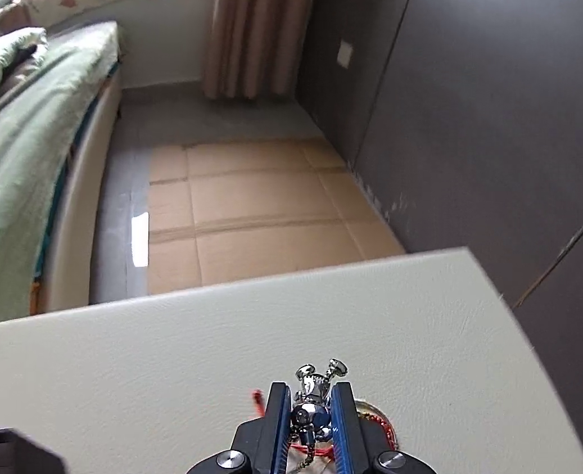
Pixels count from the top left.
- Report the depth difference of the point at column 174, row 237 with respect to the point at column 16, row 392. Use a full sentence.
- From the viewpoint, the point at column 174, row 237 is farther than the point at column 16, row 392 by approximately 725 mm.
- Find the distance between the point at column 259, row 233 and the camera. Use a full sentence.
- The point at column 259, row 233 appears at a camera distance of 926 mm.
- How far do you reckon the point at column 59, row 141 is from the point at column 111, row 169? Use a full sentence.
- The actual distance between the point at column 59, row 141 and the point at column 111, row 169 is close to 608 mm.
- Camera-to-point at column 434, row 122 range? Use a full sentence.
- The distance between the lens and the point at column 434, row 122 is 789 mm.
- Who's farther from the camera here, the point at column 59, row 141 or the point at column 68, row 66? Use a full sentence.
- Checking the point at column 59, row 141 against the point at column 68, row 66, the farther from the camera turns out to be the point at column 68, row 66.
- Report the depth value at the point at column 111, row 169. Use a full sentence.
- In this image, the depth of the point at column 111, row 169 is roughly 1065 mm.
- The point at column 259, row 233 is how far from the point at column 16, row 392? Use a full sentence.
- The estimated distance from the point at column 259, row 233 to the point at column 16, row 392 is 786 mm.
